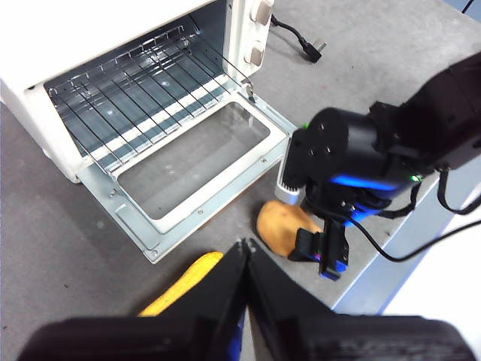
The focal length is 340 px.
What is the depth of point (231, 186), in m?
0.466
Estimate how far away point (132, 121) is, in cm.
52.3
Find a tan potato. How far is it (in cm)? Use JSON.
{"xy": [279, 219], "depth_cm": 45.2}
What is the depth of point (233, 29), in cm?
47.6
